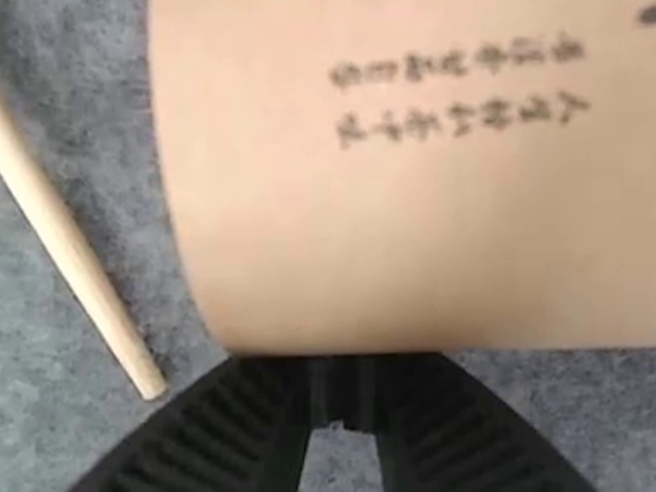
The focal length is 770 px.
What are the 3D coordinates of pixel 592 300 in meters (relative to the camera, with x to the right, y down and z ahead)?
(0.027, 0.006, 0.079)

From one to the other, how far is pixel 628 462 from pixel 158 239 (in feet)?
0.312

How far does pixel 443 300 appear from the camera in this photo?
0.275ft

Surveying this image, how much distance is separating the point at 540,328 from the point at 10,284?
0.286ft

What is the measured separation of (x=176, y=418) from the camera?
0.100m

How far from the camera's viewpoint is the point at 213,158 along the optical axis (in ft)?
0.260

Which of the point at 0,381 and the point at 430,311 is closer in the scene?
the point at 430,311

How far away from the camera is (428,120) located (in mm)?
75

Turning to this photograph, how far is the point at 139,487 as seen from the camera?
0.291ft

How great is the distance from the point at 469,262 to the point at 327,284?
0.016 meters

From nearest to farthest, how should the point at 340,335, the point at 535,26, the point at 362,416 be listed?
the point at 535,26 < the point at 340,335 < the point at 362,416

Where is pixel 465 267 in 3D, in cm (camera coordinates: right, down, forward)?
(1.4, 0.2, 8.0)

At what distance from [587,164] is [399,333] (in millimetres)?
31

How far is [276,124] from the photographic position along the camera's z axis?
0.078m

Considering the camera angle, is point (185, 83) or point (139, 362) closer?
point (185, 83)

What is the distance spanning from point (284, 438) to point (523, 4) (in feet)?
0.203

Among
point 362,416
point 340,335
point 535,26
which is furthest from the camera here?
point 362,416

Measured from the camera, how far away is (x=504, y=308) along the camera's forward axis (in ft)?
0.272

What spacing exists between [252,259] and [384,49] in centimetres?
2.6

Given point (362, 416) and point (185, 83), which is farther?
point (362, 416)

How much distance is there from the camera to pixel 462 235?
78mm

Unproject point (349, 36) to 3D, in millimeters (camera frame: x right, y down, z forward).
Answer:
(2, -21, 76)

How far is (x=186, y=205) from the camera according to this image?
8.1 cm
